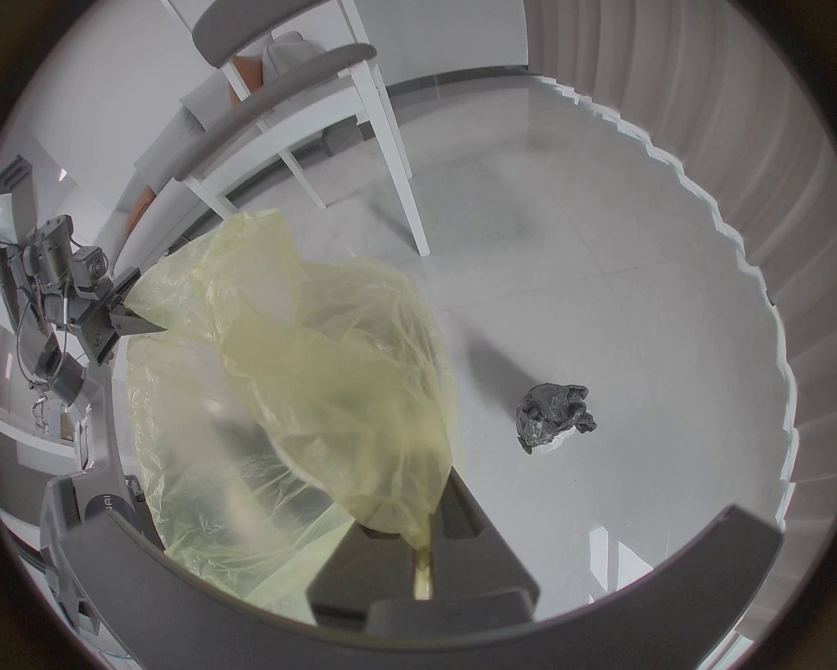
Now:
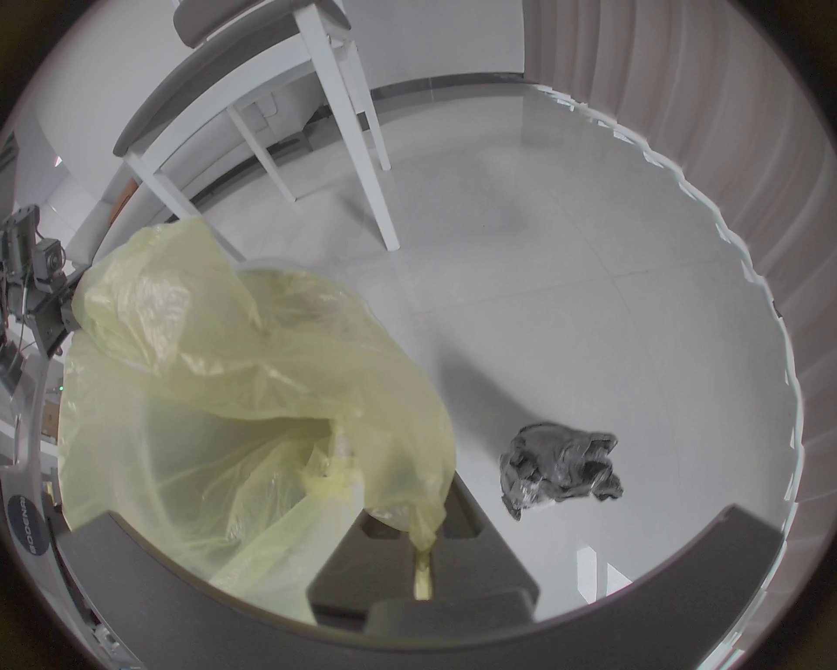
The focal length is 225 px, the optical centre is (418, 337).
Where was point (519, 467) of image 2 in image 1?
[528, 412]
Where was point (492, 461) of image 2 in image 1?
[509, 417]
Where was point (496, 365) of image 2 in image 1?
[510, 346]
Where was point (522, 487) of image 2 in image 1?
[531, 425]
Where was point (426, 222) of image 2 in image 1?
[449, 230]
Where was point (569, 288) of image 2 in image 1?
[568, 285]
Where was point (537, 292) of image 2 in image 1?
[542, 289]
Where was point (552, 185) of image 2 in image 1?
[556, 190]
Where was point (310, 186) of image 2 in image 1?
[337, 193]
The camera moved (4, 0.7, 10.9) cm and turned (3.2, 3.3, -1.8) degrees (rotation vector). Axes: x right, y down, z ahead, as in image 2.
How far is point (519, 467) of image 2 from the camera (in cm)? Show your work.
Match in image 1: (528, 412)
Lens distortion: too large to triangulate
Depth ≈ 17.5 cm
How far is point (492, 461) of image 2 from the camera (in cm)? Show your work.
Match in image 1: (509, 417)
Lens distortion: too large to triangulate
Depth ≈ 26.9 cm
